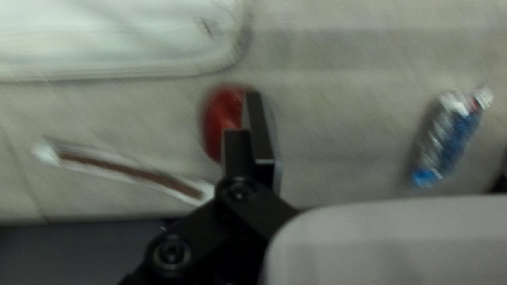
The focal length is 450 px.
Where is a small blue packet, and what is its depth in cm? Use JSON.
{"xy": [449, 135], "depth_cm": 48.1}
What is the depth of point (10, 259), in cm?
62.7
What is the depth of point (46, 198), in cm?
59.4
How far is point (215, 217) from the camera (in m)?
0.104
